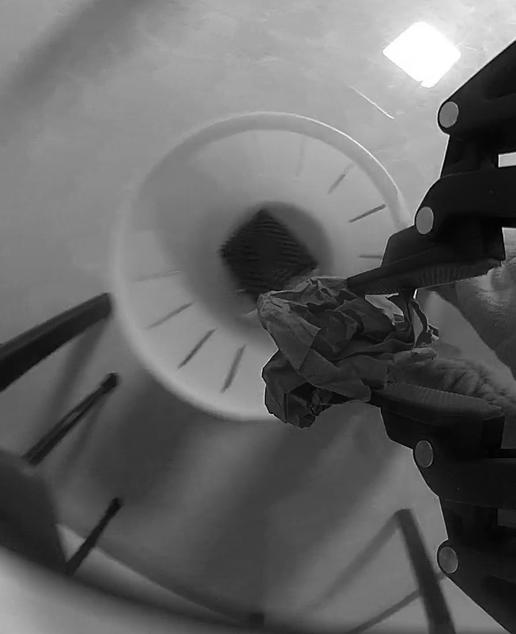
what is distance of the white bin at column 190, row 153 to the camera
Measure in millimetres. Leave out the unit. 280
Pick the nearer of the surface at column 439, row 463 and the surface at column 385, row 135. surface at column 439, row 463
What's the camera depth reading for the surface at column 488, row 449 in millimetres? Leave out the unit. 61
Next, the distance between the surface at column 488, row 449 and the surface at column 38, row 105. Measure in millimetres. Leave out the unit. 1127
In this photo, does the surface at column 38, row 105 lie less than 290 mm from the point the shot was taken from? no
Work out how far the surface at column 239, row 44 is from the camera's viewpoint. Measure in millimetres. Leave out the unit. 686
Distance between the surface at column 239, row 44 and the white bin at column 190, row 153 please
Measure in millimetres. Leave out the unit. 670
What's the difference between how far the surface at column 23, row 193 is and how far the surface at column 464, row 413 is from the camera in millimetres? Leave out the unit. 704
